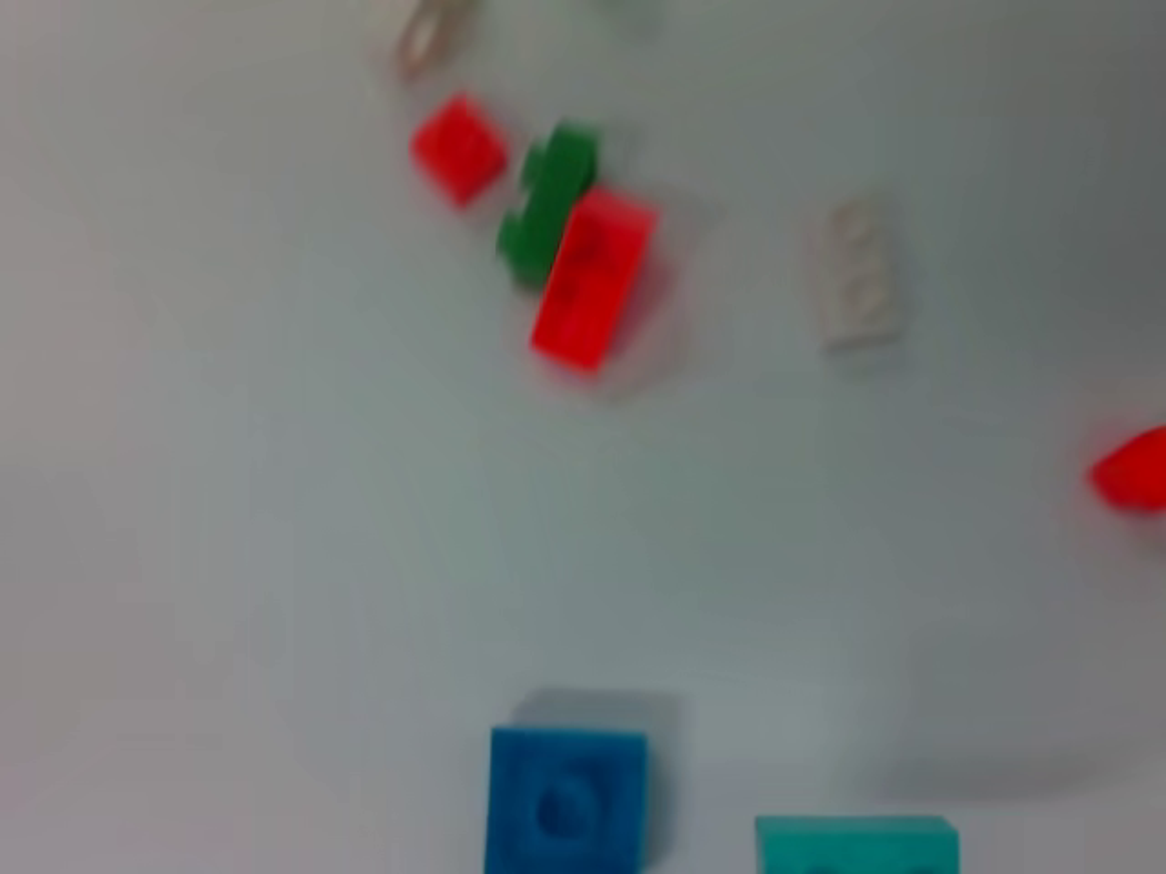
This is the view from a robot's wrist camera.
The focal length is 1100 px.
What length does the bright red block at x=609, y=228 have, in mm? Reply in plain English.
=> The estimated length of the bright red block at x=609, y=228 is 37 mm.
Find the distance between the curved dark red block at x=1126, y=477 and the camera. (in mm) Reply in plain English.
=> Seen from the camera, the curved dark red block at x=1126, y=477 lies at a depth of 235 mm.
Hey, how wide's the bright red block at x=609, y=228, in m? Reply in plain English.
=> For the bright red block at x=609, y=228, the width is 0.017 m.
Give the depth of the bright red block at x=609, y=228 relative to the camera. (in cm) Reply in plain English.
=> Relative to the camera, the bright red block at x=609, y=228 sits at a depth of 23.0 cm.
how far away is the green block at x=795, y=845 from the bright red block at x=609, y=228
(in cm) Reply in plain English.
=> The bright red block at x=609, y=228 and the green block at x=795, y=845 sit about 13.1 cm from each other.
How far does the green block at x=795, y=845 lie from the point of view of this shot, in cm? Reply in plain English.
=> The depth of the green block at x=795, y=845 is 22.2 cm.
